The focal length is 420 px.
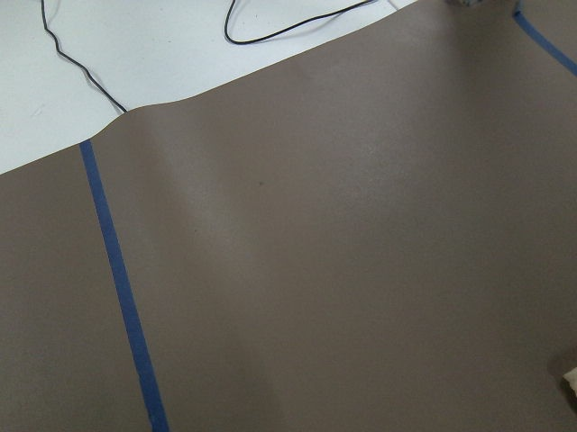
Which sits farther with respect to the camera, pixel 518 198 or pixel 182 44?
pixel 182 44

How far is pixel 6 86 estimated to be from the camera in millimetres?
575

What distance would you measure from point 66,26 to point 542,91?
2.096 feet

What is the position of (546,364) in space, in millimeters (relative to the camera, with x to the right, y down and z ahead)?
(150, 85, 242)

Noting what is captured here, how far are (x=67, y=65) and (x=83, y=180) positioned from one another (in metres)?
0.330

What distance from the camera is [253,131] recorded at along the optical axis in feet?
1.153

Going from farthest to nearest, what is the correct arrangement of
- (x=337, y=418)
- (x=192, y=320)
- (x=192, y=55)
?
(x=192, y=55) > (x=192, y=320) > (x=337, y=418)

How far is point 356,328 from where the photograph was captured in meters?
0.265

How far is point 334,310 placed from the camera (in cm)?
27.2

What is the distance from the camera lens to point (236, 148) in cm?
34.5

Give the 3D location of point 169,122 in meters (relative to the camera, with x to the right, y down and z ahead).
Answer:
(-0.104, -0.084, 0.366)

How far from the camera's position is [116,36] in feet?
1.974

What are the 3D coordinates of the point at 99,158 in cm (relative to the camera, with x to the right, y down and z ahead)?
(-16.0, -5.1, 35.5)

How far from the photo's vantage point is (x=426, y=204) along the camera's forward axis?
0.301m

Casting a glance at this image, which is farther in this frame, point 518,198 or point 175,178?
point 175,178

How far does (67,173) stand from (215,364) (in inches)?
8.28

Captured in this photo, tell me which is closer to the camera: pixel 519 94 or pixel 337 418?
pixel 337 418

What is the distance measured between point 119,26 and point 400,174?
51.0 cm

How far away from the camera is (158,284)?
29.3 centimetres

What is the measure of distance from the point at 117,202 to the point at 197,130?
0.090 meters

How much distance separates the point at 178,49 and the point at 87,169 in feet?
0.962

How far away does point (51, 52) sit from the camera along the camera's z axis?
23.63 inches

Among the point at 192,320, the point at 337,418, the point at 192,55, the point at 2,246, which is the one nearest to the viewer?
the point at 337,418
